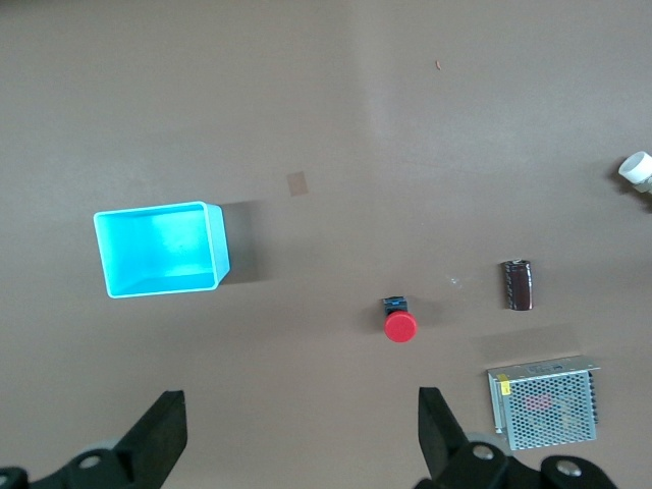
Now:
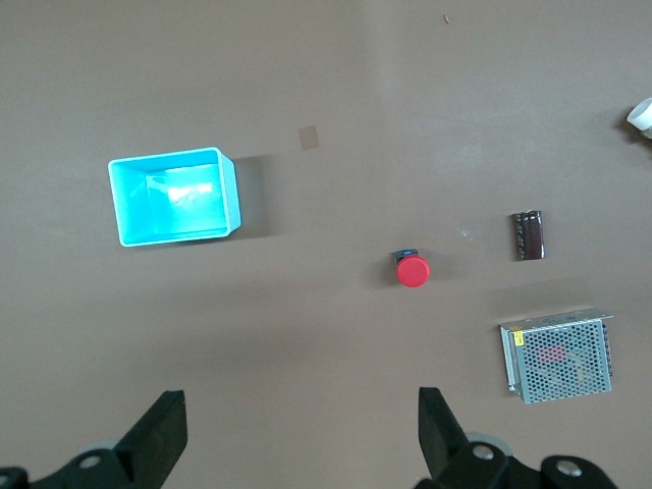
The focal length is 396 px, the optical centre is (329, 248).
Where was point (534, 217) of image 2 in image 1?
[523, 269]
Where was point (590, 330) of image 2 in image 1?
[576, 381]
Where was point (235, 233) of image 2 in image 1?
[224, 280]
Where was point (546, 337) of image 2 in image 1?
[533, 387]
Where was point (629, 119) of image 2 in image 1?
[620, 172]
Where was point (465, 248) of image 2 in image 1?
[454, 295]
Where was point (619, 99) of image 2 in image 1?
[612, 149]
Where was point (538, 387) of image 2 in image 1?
[524, 435]
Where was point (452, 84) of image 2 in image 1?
[443, 131]
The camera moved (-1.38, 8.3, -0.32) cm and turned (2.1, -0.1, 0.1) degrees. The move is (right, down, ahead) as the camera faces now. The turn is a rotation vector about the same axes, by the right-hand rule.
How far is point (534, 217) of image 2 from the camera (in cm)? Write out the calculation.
Same point in image 1: (523, 269)
Lens distortion: small
Without the rotation = (523, 269) rotated by (-2.1, 0.1, -0.1) degrees = (524, 283)
Disparity in y = 283 − 217 = 66 px
Pixels from centre = 283 − 248 = 35 px
Depth = (focal length × move down − pixels from centre × move ahead) / disparity = (396 × 8.3 − 35 × (-0.32)) / 66 = (3286.8 − (-11.2)) / 66 = 3298 / 66 = 50.0 cm
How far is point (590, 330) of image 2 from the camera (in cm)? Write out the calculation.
Same point in image 1: (576, 381)
Lens distortion: small
Without the rotation = (576, 381) rotated by (-2.1, 0.1, -0.1) degrees = (580, 397)
Disparity in y = 397 − 330 = 67 px
Pixels from centre = 397 − 248 = 149 px
Depth = (focal length × move down − pixels from centre × move ahead) / disparity = (396 × 8.3 − 149 × (-0.32)) / 67 = (3286.8 − (-47.68)) / 67 = 3334.48 / 67 = 49.8 cm
